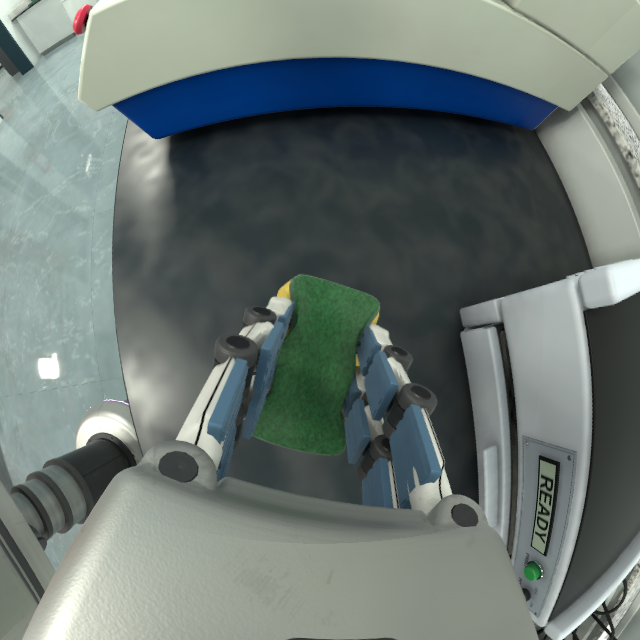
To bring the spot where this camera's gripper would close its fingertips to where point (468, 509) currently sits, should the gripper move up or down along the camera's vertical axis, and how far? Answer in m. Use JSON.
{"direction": "down", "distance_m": 0.020}

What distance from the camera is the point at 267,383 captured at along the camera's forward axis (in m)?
0.130

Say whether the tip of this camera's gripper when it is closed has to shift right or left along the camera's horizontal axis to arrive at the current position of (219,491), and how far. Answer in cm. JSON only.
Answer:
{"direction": "left", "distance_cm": 1.7}

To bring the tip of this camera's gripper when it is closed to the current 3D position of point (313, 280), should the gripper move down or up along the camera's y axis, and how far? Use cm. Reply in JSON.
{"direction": "up", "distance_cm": 4.6}

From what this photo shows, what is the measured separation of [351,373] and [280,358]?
3.9 cm

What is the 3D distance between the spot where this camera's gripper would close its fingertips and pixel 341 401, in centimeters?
2.4

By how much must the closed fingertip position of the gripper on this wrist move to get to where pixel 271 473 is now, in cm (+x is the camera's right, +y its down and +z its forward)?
(-4.4, 11.7, 8.7)

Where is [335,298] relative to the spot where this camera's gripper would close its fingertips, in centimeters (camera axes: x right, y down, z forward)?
(1.0, -3.6, 1.6)

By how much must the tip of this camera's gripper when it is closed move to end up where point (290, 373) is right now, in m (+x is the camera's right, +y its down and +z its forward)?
(-0.015, 0.005, 0.003)

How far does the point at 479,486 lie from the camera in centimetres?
23.6

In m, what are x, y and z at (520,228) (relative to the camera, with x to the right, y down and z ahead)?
(0.258, -0.118, 0.291)

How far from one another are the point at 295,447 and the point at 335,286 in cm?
9.5

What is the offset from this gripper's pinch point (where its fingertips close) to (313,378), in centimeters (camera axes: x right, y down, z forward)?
(-0.3, 0.9, 0.8)

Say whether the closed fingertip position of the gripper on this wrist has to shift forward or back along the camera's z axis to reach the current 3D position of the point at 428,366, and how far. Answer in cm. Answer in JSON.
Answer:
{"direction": "forward", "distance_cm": 11.1}

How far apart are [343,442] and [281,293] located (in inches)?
3.71

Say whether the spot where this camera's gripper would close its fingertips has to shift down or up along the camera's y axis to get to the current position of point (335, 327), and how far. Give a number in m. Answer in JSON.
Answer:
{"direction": "up", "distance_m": 0.020}

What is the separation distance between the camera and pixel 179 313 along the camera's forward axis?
0.793 ft

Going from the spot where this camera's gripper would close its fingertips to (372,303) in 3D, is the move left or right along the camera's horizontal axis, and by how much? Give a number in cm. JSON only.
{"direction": "right", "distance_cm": 3.1}

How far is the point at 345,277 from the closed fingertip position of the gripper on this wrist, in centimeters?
13.1

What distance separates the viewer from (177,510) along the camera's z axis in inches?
1.34
